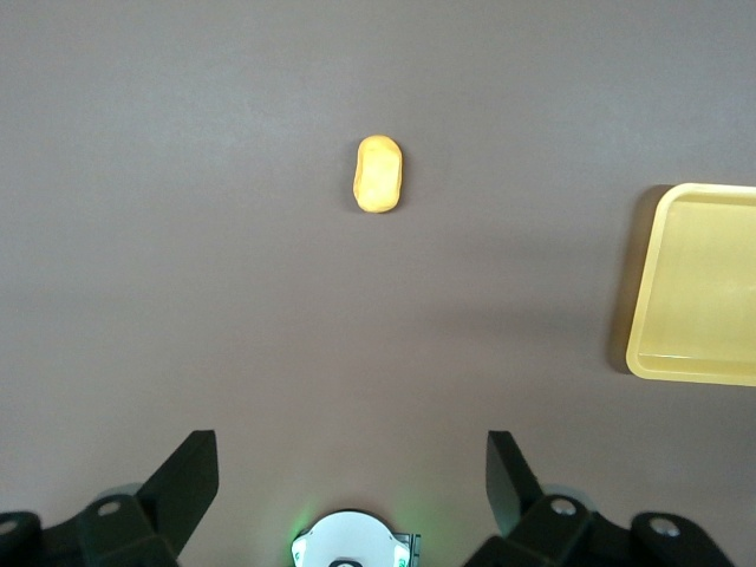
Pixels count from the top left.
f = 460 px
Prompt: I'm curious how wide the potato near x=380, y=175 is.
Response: My estimate is 0.057 m.

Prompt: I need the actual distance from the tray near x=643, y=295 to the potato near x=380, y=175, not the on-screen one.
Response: About 0.378 m, straight-line.

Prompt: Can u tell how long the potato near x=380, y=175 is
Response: It's 0.092 m long.

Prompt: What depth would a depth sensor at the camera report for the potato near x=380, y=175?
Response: Roughly 0.542 m from the viewpoint.

